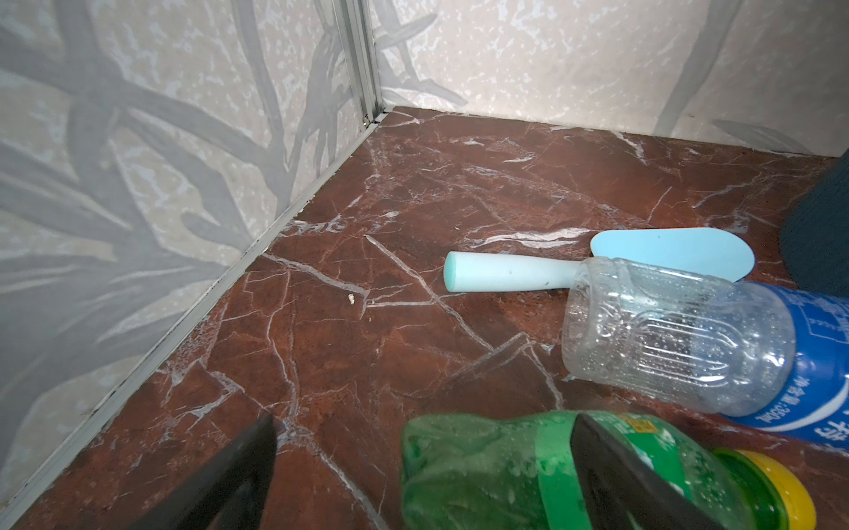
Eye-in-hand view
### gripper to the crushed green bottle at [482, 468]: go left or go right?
right

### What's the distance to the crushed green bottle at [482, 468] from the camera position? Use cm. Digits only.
10.0

